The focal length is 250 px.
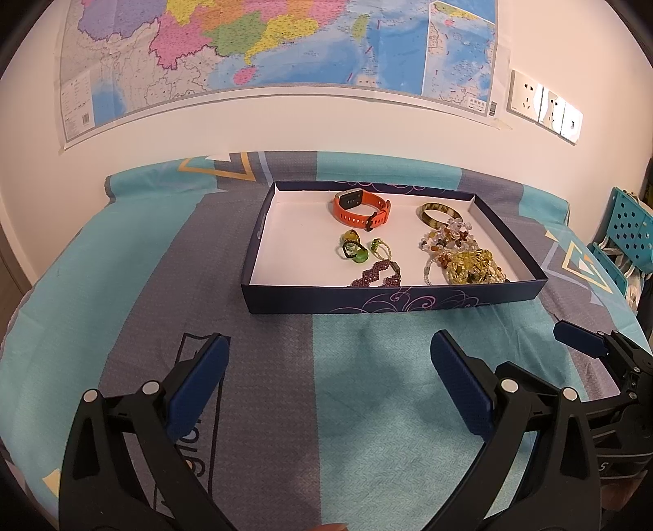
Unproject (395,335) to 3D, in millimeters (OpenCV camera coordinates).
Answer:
(51, 55, 180)

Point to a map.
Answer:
(261, 45)

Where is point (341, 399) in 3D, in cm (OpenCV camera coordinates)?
(0.8, 8.6, 14.2)

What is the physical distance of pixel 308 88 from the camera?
1.021 ft

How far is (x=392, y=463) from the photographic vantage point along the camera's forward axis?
0.11m

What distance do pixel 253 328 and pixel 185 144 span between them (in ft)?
1.19

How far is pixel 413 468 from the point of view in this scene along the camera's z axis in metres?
0.10

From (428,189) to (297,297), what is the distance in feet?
0.82

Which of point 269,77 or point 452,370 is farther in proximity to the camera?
point 269,77

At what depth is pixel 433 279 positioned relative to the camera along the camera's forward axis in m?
0.23

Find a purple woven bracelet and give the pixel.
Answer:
(374,276)

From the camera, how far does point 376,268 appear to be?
0.23 metres

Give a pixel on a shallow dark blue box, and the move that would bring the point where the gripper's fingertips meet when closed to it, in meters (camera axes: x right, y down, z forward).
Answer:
(392,297), offset (0.048, -0.009, 0.052)

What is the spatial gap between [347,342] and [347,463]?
0.09 m

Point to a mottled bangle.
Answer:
(439, 213)

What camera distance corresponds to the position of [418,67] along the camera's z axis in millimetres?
283

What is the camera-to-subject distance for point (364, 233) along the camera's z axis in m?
0.28

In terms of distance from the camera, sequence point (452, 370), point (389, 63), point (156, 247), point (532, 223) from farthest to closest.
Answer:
point (532, 223) → point (389, 63) → point (156, 247) → point (452, 370)

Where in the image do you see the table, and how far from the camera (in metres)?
(143, 253), 0.232 metres

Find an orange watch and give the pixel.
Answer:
(359, 208)

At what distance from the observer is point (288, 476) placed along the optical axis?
10.1 centimetres

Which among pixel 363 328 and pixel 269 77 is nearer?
pixel 363 328

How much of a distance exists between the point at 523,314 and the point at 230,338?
0.27 m
